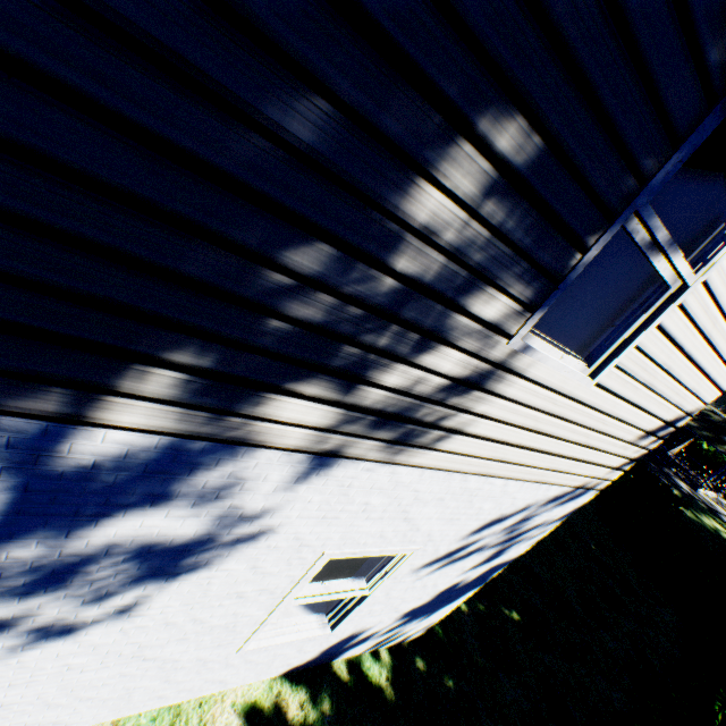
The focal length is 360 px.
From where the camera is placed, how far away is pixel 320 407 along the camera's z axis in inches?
67.0

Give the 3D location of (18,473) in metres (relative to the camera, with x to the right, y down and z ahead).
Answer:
(-1.29, 0.41, 1.36)

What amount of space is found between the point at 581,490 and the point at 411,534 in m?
2.08

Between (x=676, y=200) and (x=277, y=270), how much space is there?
194 inches

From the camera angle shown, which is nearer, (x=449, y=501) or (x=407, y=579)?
(x=449, y=501)

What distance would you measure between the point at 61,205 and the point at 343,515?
6.99 feet

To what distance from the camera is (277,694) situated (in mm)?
3951

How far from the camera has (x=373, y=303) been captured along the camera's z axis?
1.44 m

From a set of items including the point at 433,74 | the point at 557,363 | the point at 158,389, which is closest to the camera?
the point at 433,74

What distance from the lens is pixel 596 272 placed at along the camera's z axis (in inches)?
177

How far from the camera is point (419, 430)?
210cm

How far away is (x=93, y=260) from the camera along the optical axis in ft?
3.35

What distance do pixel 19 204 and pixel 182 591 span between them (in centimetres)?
230

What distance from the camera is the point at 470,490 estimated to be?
2848 millimetres

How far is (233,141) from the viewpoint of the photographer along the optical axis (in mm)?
967

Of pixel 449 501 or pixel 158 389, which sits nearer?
pixel 158 389

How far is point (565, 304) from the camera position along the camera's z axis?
4.70 metres

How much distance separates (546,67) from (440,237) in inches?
22.7

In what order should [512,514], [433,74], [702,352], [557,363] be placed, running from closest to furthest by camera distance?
[433,74]
[557,363]
[702,352]
[512,514]

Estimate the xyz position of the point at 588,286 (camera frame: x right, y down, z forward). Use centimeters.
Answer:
(281, -96, 453)

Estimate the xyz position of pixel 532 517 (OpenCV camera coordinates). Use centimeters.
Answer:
(178, 162, 381)

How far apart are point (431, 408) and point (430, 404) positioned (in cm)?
4
